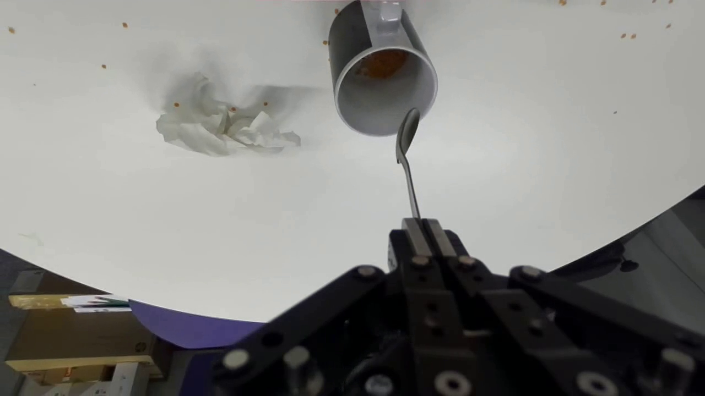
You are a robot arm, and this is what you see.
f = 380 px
### closest to cam between the black-and-white mug seen at (353,33) and the spot at pixel (456,267)?
the spot at pixel (456,267)

### Does the spot at pixel (438,235) appear closer to the camera than the spot at pixel (31,199) in this picture?
yes

### Which is the more distant of the spot at pixel (106,379) and the spot at pixel (98,108)?
the spot at pixel (106,379)

### distance camera the spot at pixel (454,249)
about 141 mm

### Tell me the distance from the viewpoint to the spot at pixel (445,182).
about 558 mm

### The spot at pixel (456,267) and the black-and-white mug seen at (353,33): distance?
about 251 mm

